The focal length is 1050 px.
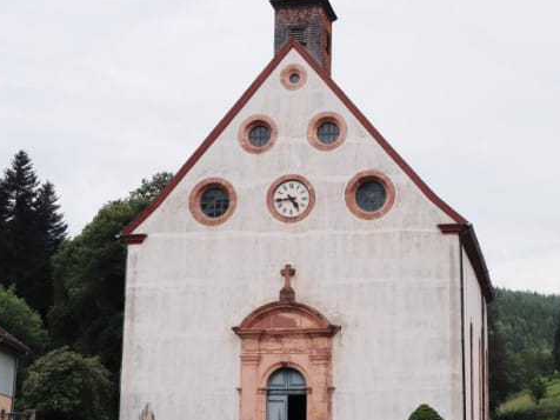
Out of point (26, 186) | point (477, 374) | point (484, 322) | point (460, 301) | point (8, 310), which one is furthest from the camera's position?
point (26, 186)

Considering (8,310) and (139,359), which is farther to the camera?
(8,310)

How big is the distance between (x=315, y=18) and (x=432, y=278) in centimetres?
1151

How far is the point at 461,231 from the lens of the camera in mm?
32755

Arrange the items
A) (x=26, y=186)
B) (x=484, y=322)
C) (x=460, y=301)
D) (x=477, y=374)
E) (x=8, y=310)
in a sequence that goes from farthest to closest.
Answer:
(x=26, y=186), (x=8, y=310), (x=484, y=322), (x=477, y=374), (x=460, y=301)

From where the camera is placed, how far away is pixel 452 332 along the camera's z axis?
31.8 meters

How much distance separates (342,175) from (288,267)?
344 centimetres

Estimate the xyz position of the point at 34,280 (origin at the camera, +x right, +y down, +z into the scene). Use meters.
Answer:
(-16.20, 4.65, 71.57)

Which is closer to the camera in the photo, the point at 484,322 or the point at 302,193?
the point at 302,193

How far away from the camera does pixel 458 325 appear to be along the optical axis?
31939mm

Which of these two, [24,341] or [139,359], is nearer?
[139,359]

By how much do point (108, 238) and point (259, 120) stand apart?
803 inches

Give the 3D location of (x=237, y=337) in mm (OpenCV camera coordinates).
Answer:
(-1333, 4002, 33572)

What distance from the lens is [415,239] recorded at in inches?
1297

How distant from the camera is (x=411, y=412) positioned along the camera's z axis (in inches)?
1240

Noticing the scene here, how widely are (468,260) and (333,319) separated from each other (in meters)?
6.25

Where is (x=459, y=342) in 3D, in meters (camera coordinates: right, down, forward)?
(5.44, 4.03, 31.72)

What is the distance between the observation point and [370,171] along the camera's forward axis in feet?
111

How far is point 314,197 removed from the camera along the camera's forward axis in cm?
3403

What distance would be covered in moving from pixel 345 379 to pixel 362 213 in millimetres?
5248

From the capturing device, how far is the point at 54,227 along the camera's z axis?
80.4 meters

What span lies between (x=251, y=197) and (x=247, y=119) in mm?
2725

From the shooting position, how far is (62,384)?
33.7 meters
